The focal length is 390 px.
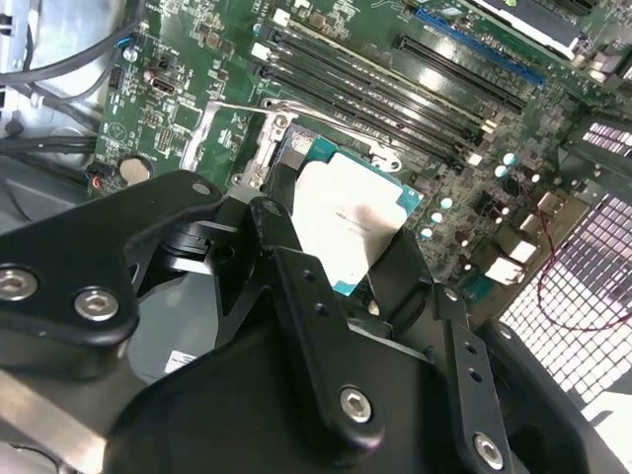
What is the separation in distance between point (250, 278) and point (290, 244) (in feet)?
0.043

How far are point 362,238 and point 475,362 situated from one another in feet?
0.221

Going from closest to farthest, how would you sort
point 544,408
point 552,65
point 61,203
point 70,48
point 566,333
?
point 544,408 → point 552,65 → point 566,333 → point 70,48 → point 61,203

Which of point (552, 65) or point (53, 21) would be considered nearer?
point (552, 65)

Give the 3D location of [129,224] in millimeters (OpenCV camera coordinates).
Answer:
(-38, -2, 80)

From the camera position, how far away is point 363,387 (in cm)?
6.6

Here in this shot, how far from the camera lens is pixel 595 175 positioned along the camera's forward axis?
0.249 m

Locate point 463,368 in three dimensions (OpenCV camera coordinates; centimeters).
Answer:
(3.3, 2.9, 8.5)

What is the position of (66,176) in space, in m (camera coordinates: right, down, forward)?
(-0.186, -0.044, 0.290)

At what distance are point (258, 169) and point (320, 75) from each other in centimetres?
7.3

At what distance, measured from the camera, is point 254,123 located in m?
0.259

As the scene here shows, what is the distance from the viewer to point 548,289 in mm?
255

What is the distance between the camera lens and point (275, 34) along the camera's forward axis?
221 mm

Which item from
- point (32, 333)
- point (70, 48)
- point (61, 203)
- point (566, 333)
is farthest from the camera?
point (61, 203)

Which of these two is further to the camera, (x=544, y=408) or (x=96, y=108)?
(x=96, y=108)

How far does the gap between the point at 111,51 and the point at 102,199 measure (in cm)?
21.6

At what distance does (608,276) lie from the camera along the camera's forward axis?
218 millimetres

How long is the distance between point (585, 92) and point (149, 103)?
0.838 ft

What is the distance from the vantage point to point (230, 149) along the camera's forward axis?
0.876 feet

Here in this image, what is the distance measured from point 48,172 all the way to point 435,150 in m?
0.282

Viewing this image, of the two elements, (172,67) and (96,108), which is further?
(96,108)

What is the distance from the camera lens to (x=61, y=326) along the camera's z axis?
0.055 meters

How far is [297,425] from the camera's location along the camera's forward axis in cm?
6.3
